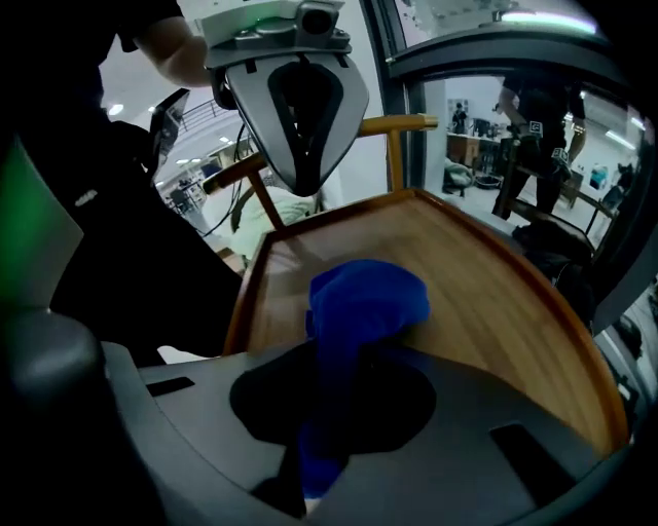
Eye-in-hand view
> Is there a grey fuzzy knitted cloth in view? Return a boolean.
False
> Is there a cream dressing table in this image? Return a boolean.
False
